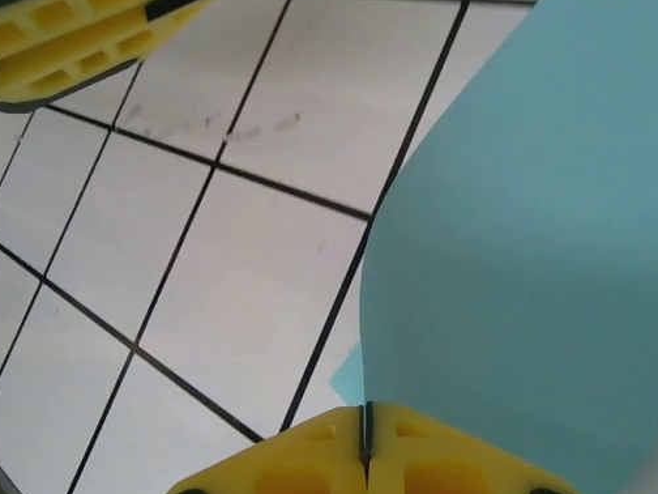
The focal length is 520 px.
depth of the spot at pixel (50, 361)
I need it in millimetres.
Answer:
297 mm
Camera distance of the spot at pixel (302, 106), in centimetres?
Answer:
24.4 cm
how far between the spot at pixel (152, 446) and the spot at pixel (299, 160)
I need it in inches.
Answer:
5.8 in
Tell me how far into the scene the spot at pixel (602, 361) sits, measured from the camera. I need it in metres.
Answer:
0.149 m
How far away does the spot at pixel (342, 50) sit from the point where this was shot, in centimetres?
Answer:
23.9 cm
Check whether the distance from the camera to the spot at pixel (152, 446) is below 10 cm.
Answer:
no
